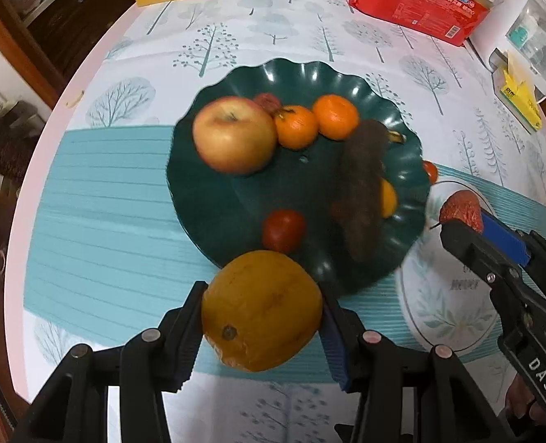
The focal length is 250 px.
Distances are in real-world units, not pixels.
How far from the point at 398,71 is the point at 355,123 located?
0.603 ft

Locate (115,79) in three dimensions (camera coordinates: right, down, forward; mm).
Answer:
(-211, -196, 254)

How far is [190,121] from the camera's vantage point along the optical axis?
0.210 meters

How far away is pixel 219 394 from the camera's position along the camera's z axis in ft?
0.573

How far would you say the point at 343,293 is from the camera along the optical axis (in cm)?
17.6

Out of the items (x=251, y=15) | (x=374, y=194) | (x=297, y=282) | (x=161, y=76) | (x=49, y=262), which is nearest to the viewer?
(x=297, y=282)

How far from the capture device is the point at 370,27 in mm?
318

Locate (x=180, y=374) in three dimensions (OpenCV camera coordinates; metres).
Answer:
(-0.029, 0.050, 0.067)

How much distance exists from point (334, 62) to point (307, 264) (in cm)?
26.2

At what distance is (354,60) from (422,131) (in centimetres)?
13.2

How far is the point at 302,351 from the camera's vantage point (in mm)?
190

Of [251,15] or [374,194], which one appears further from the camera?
[251,15]

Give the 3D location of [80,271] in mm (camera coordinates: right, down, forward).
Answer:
(-188, 49, 191)

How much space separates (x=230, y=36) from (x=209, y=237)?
28.9cm

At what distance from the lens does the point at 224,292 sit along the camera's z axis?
90mm

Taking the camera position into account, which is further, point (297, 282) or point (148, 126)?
point (148, 126)

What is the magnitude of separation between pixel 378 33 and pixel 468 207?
37.9cm

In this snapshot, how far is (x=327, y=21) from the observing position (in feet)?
1.012

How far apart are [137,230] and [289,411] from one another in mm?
213

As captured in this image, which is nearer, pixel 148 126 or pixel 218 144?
pixel 218 144

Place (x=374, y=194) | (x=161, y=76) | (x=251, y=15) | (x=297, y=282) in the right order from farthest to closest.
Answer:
(x=251, y=15)
(x=161, y=76)
(x=374, y=194)
(x=297, y=282)

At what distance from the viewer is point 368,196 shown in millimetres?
164

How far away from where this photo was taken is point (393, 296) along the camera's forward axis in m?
0.207
